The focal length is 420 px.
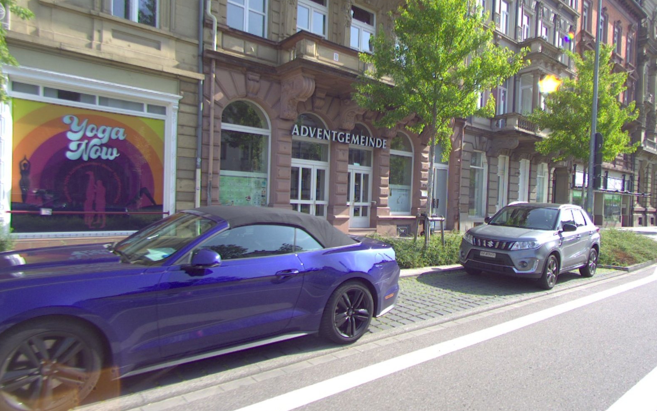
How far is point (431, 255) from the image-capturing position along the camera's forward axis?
9.56 m

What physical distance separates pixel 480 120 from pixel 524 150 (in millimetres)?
3635

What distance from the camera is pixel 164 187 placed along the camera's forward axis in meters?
11.0

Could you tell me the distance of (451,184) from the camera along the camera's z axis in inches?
728

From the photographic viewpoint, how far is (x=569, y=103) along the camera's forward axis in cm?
1615

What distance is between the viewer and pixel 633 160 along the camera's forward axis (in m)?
32.9

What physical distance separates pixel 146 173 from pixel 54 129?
2.13 metres

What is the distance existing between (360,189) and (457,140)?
587cm

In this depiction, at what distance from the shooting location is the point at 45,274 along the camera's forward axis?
2.96 metres

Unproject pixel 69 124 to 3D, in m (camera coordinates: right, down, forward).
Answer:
(-5.92, -1.78, 9.68)

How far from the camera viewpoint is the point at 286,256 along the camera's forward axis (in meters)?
4.04

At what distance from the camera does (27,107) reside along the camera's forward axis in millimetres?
9237

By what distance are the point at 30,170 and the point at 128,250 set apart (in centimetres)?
729

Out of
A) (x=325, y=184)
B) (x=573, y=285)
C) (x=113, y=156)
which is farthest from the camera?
(x=325, y=184)

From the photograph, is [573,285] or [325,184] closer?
[573,285]

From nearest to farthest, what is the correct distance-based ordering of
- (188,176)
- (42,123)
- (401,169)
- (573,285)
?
(573,285) < (42,123) < (188,176) < (401,169)

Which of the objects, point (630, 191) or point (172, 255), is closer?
point (172, 255)

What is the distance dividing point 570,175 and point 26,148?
27421 mm

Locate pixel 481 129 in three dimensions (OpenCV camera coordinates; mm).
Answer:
(7084, -3378, 19074)

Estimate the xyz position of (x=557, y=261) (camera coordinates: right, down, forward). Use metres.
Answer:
(4.43, 1.03, 7.90)

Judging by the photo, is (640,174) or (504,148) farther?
(640,174)

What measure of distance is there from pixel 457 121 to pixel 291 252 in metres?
15.9

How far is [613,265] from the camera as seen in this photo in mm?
10929
